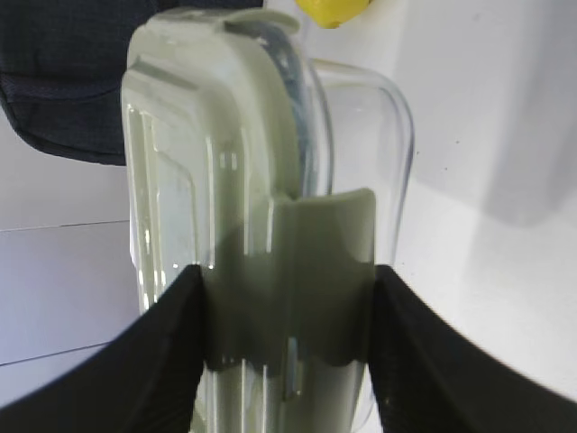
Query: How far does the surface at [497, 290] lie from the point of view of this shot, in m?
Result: 0.190 m
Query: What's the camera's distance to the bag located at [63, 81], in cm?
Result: 29.9 cm
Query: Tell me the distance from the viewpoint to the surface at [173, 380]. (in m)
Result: 0.081 m
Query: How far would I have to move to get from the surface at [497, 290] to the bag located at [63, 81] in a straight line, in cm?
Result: 28.9 cm
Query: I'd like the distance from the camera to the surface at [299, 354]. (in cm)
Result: 9.2 cm
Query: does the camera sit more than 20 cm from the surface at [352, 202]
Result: No
